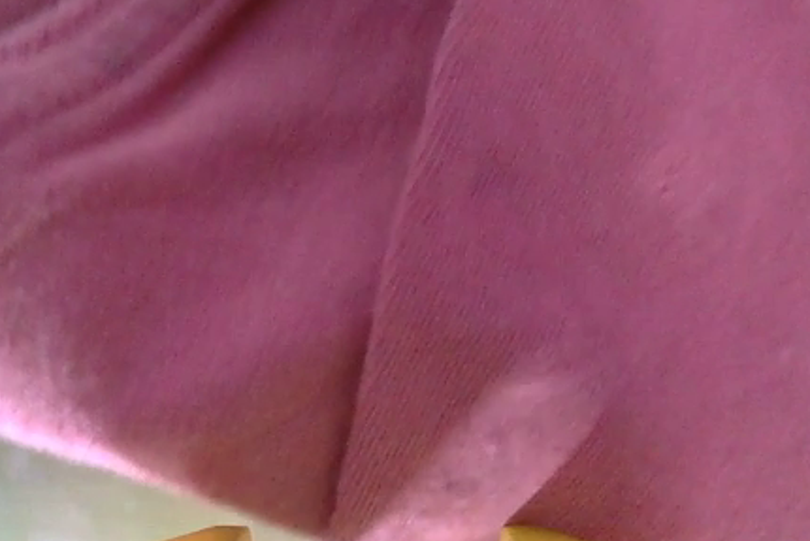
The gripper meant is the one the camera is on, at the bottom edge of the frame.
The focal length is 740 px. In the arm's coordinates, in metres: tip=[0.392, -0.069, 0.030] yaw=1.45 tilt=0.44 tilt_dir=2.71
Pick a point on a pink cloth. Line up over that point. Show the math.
Pink cloth: pixel (392, 193)
Going straight down, the gripper lands at: (373, 517)
Offset right in the picture ≈ 0.002 m
Offset up in the picture ≈ 0.042 m
Picture right, in the arm's axes = (cos(yaw), sin(yaw)) = (cos(1.45), sin(1.45)) = (0.121, 0.993)
Picture up, in the arm's axes = (-sin(yaw), cos(yaw)) = (-0.993, 0.121)
Move = offset right × picture right + offset up × picture up = 0.002 × (0.121, 0.993) + 0.042 × (-0.993, 0.121) = (-0.041, 0.007) m
Target = tip + move = (0.392, -0.069) + (-0.041, 0.007) = (0.351, -0.062) m
Length of the move = √((-0.041)² + 0.007²) = 0.042 m
Lined up before moving (within 0.02 m)? 0.042 ≥ 0.02, so no
